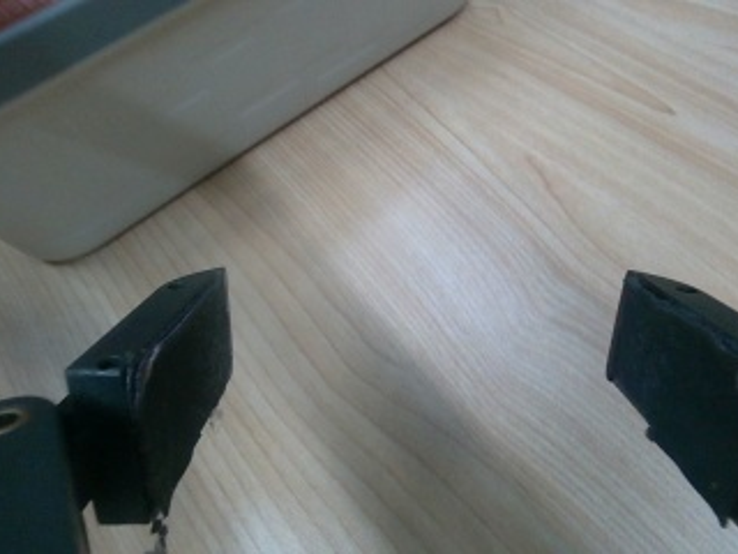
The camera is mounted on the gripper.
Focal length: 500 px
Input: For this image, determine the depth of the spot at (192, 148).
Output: 0.199m
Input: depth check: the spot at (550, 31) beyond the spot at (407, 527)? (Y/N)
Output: Y
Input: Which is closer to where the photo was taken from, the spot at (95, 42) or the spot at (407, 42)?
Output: the spot at (95, 42)
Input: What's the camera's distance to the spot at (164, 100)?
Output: 0.176m
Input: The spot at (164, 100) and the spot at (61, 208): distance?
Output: 0.055m
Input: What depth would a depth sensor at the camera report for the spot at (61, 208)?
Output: 0.181m
